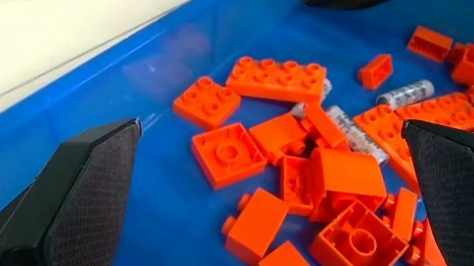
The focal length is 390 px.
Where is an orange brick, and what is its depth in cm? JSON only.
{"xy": [251, 232], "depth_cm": 17.6}
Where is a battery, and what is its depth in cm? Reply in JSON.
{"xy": [418, 91], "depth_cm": 26.8}
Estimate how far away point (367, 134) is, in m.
0.24
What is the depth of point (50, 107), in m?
0.16
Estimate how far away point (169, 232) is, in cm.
18.5
